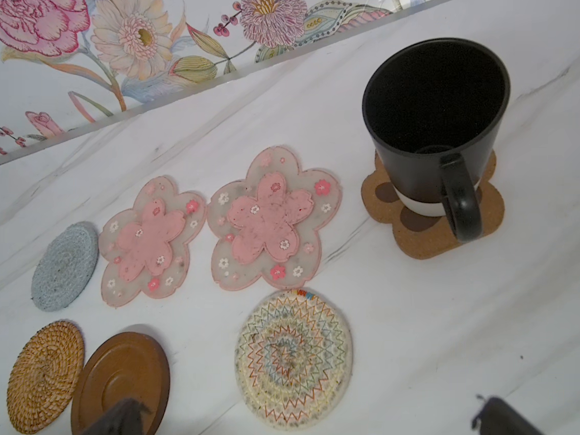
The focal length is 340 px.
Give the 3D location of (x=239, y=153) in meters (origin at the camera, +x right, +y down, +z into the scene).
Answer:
(-0.061, -0.072, 0.418)

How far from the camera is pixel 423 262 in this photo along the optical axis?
28.0 cm

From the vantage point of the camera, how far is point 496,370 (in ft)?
0.757

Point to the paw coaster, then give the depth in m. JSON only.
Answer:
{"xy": [428, 245], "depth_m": 0.279}

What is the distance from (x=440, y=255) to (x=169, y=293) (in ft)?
0.894

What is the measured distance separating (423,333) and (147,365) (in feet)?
0.843

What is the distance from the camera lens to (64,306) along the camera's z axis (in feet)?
1.394

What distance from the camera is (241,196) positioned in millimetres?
385

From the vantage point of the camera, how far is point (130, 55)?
20.18 inches

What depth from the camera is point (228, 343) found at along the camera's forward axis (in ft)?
1.057

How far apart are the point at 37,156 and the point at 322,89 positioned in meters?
0.508

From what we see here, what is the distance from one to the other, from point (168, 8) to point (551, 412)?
550 millimetres

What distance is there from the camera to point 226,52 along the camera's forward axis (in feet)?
1.653

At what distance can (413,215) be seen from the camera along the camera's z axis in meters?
0.293

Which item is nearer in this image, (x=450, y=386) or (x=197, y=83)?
(x=450, y=386)

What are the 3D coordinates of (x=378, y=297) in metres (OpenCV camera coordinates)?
(0.074, 0.063, 0.283)

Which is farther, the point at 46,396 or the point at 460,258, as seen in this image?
the point at 46,396

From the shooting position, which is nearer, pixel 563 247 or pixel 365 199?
pixel 563 247
